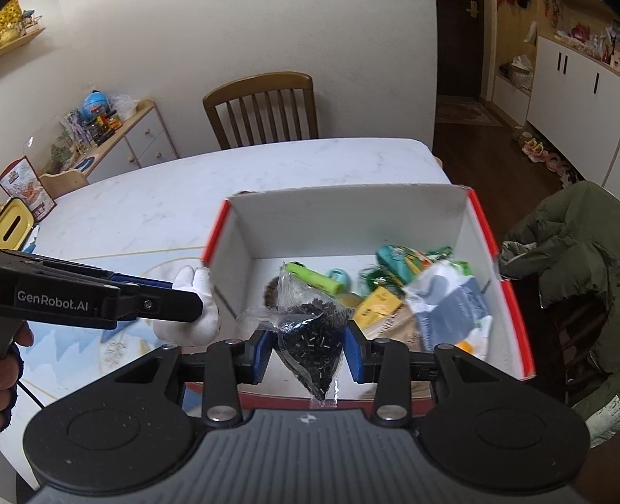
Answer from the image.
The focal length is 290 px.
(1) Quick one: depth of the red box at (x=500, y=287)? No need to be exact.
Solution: I'd estimate 8 inches.
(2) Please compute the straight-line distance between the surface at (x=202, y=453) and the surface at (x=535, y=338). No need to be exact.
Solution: Around 29 inches, point to point.
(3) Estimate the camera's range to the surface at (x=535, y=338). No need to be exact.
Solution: That's 20 inches.
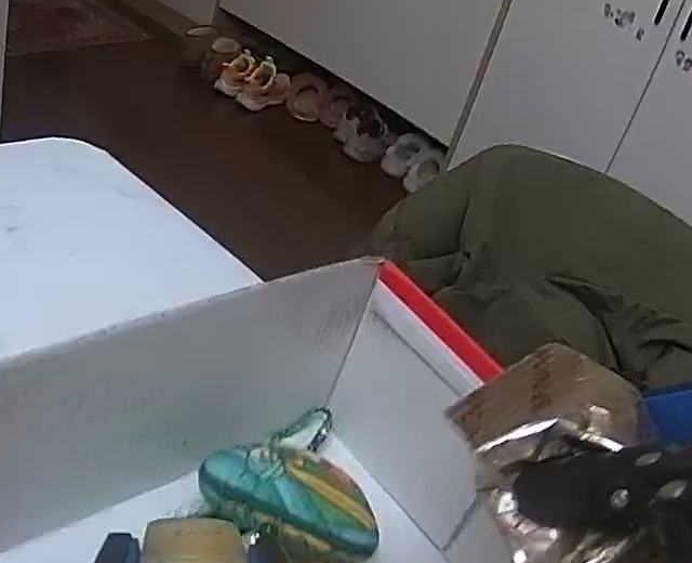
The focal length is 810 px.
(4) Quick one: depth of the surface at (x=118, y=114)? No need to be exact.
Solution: I'd estimate 86 inches.
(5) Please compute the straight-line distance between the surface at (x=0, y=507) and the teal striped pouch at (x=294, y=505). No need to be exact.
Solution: Around 5 inches, point to point.
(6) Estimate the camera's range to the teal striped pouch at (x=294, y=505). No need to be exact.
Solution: That's 13 inches.
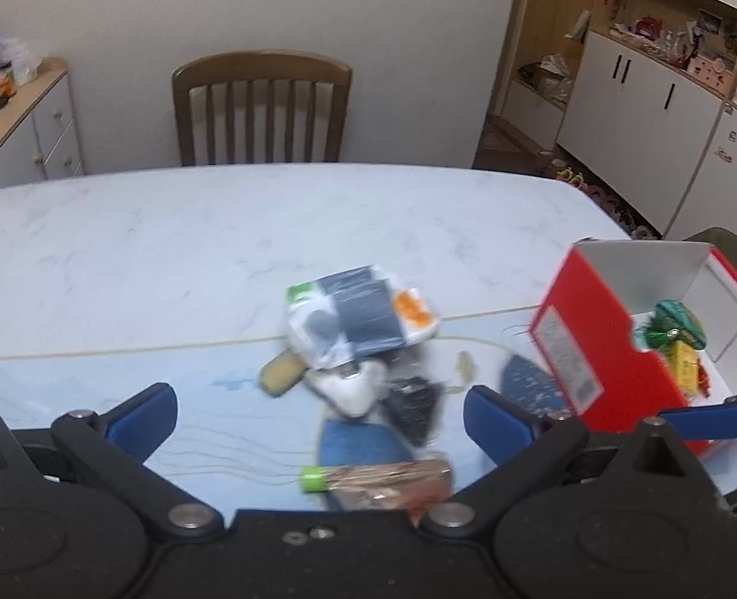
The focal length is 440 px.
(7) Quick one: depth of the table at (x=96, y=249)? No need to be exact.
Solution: I'd estimate 16 inches.
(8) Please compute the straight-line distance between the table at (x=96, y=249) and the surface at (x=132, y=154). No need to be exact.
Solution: Around 33 inches, point to point.
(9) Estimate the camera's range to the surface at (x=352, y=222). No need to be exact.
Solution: That's 20 inches.
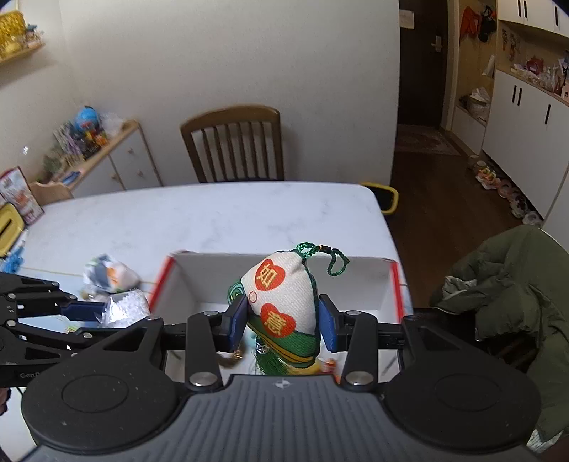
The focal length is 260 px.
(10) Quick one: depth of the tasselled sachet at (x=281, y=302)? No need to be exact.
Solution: I'd estimate 5 inches.
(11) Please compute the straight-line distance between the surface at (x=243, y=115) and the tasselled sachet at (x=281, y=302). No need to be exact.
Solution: Around 42 inches, point to point.
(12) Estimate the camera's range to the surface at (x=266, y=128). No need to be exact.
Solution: That's 43 inches.
